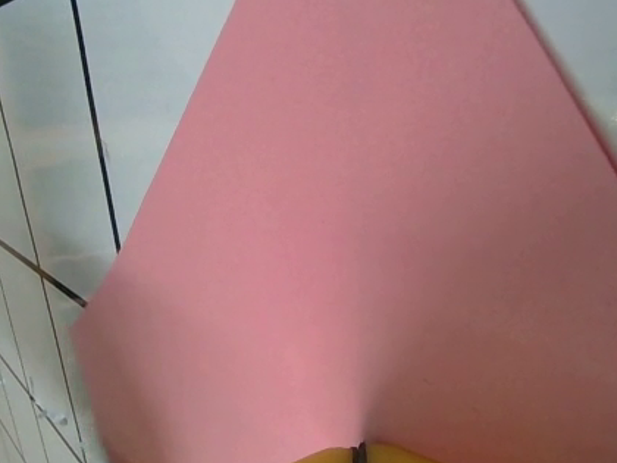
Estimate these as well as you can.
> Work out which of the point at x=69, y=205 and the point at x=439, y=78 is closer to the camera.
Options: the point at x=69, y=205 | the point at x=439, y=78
the point at x=439, y=78
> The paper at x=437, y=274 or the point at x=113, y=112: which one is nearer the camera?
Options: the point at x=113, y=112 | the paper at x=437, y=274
the paper at x=437, y=274
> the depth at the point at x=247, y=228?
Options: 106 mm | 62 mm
106 mm
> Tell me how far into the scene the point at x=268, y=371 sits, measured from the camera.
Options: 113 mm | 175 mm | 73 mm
113 mm
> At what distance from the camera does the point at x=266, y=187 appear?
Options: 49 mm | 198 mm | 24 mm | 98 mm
98 mm
